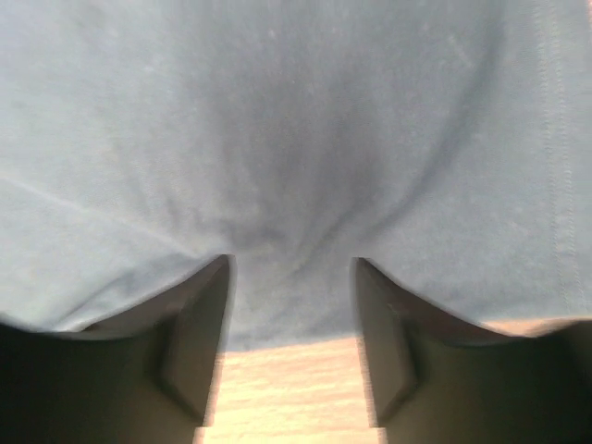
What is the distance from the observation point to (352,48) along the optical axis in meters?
0.160

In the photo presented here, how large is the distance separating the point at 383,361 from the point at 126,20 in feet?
0.639

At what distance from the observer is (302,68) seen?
0.547 ft

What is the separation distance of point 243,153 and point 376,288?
0.349 feet

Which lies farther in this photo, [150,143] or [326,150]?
[150,143]

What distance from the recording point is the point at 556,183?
0.155 metres

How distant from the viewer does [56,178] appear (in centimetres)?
21.3

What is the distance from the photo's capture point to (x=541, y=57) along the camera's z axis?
0.475 feet

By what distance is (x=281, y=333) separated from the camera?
0.668 feet

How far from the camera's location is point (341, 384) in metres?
0.203

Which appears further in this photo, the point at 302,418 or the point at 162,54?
the point at 302,418

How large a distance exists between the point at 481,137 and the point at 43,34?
0.228m

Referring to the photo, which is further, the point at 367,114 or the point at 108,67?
the point at 108,67

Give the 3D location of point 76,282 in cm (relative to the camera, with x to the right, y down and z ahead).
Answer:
(-14.1, 3.9, 22.8)

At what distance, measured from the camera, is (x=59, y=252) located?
8.89 inches

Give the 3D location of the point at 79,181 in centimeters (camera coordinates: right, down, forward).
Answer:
(-12.8, -2.3, 21.0)

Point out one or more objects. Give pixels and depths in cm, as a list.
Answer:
- hem [287,314]: 20.0 cm

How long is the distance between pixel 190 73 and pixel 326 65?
0.224 ft
